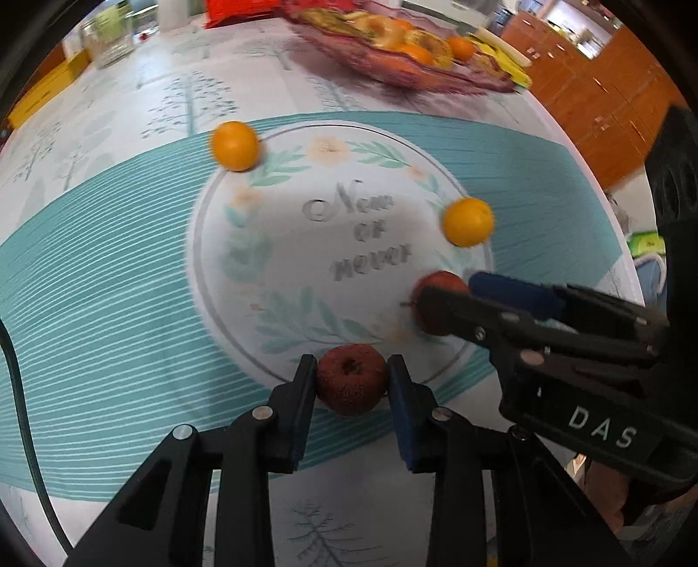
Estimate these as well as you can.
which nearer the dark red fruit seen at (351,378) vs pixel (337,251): The dark red fruit seen at (351,378).
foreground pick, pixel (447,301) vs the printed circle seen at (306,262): Pixel (447,301).
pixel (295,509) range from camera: 10.4 centimetres.
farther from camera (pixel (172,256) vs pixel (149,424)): Pixel (172,256).
